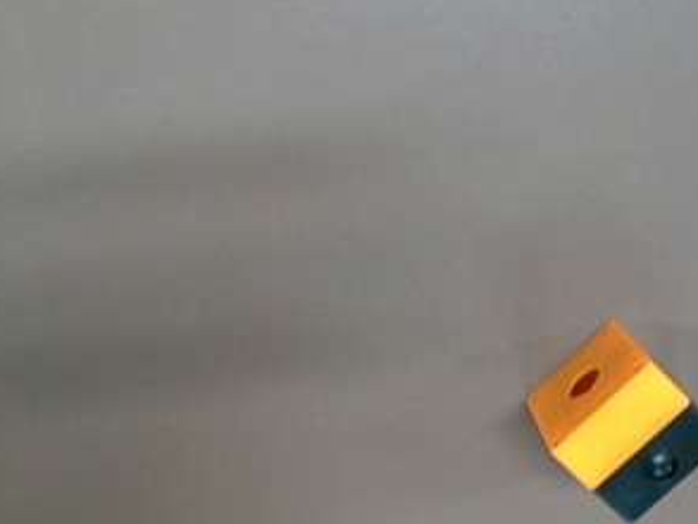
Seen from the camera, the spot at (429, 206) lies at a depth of 52.7 cm.
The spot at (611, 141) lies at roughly 51.8 cm from the camera.
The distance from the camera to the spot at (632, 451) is 48.1 cm.
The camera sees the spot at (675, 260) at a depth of 53.5 cm.
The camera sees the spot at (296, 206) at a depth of 52.7 cm.
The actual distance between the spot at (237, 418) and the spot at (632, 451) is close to 23.2 cm.
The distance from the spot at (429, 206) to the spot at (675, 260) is 14.8 cm.
